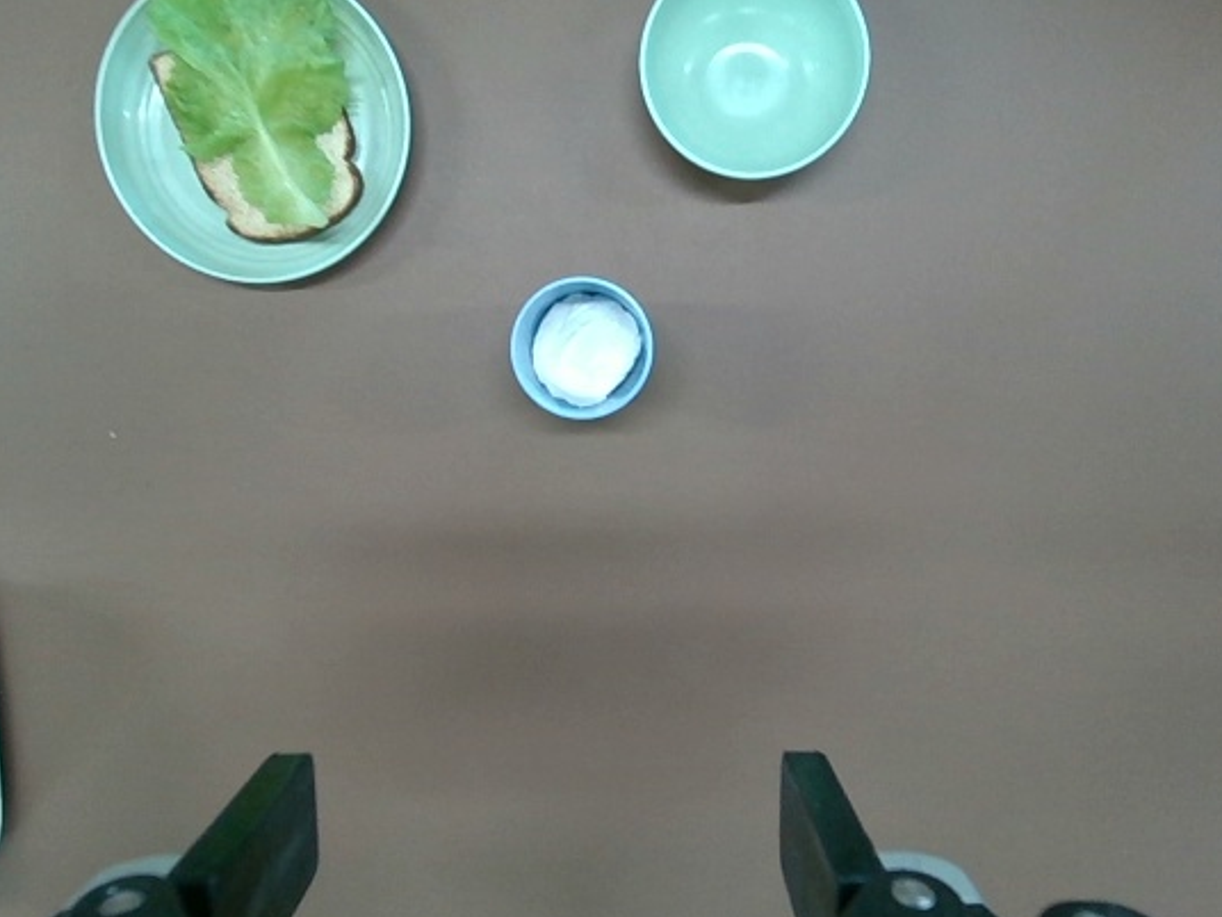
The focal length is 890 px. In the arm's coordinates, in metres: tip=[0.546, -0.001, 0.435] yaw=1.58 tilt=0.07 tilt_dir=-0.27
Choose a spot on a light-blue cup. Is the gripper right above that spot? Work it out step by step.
Light-blue cup: pixel (580, 286)
Spot straight below the gripper: (602, 435)
Gap right in the image ≈ -0.009 m
Gap up in the image ≈ 0.098 m
Image right, in the arm's axes = (cos(yaw), sin(yaw)) = (cos(1.58), sin(1.58)) = (-0.009, 1.000)
Image up, in the arm's axes = (-sin(yaw), cos(yaw)) = (-1.000, -0.009)
Move = gap right * image right + gap up * image up = -0.009 * (-0.009, 1.000) + 0.098 * (-1.000, -0.009) = (-0.098, -0.010) m
Goal = tip + move = (0.546, -0.001) + (-0.098, -0.010) = (0.448, -0.011) m
Length of the move = sqrt((-0.098)^2 + (-0.010)^2) = 0.099 m
Lined up (within 0.02 m)? 0.099 >= 0.02, so no
